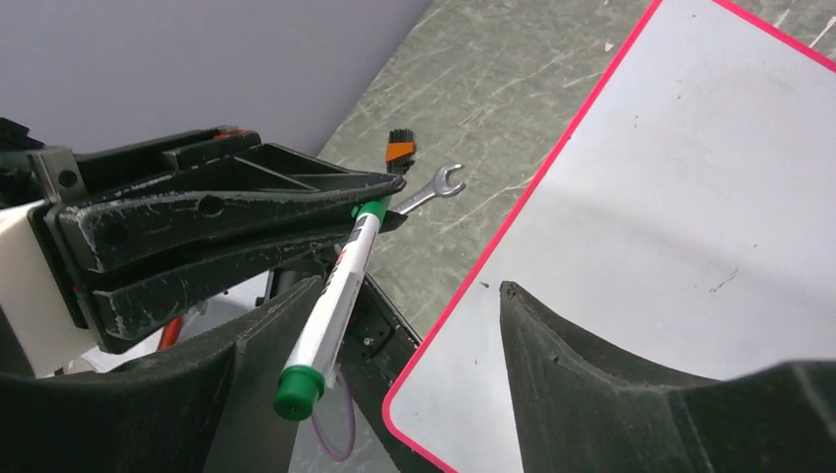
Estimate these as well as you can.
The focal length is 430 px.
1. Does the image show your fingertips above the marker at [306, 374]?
Yes.
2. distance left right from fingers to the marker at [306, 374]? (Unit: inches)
0.9 in left or so.
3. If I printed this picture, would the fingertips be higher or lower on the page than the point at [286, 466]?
The fingertips are higher in the picture.
